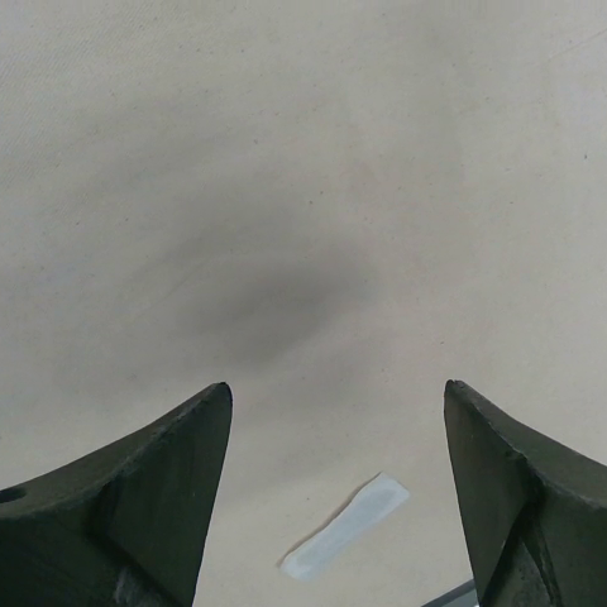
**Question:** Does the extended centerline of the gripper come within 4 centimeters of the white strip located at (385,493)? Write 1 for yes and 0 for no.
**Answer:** 0

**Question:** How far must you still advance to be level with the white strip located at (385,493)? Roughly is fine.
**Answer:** 1 centimeter

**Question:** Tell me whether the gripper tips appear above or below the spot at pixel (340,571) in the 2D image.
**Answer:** above

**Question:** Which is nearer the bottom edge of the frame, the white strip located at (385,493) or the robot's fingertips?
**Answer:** the white strip located at (385,493)

